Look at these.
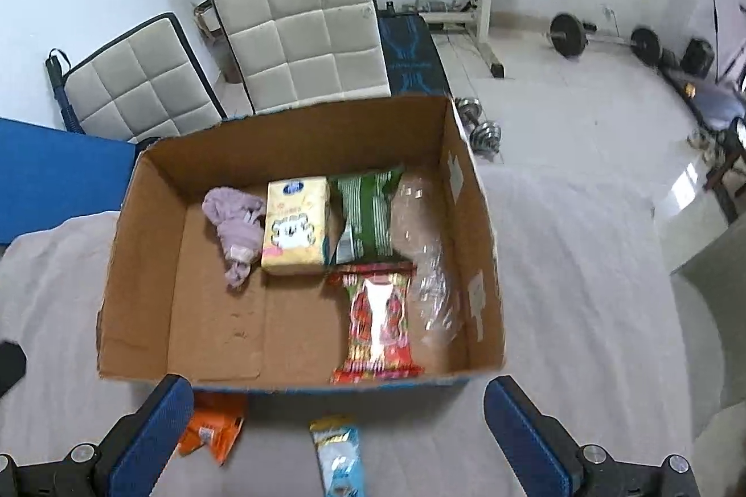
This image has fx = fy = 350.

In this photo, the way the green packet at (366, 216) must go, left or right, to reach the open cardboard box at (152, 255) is left.
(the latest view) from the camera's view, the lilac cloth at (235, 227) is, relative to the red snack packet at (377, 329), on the left.
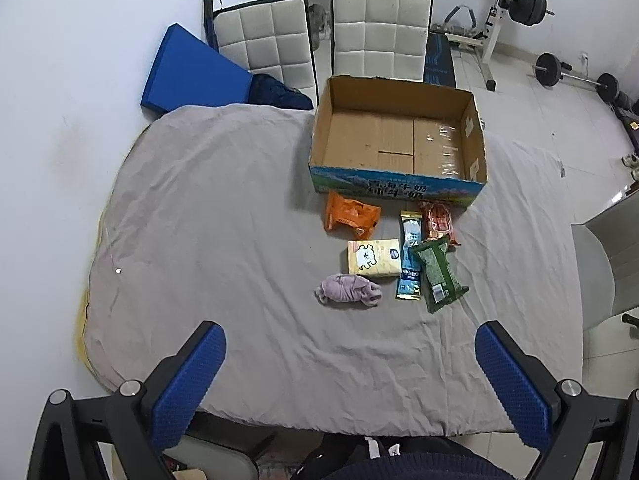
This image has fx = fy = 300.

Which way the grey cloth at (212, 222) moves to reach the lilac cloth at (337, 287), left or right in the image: right.
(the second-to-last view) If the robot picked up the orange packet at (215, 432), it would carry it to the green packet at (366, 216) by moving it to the right in the frame.
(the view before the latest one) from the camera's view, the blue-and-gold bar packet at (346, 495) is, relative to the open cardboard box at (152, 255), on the right.
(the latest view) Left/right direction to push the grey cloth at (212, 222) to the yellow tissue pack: right.
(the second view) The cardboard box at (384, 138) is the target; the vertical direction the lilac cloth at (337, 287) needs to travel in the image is up.
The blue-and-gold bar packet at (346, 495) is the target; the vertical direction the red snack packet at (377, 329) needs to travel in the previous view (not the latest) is down.
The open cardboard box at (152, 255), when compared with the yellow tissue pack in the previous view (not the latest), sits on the left.
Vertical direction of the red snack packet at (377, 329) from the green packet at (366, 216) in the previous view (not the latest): down
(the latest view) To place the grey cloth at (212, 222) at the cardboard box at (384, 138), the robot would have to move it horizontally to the right in the image.
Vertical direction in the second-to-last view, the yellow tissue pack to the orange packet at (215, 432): down.
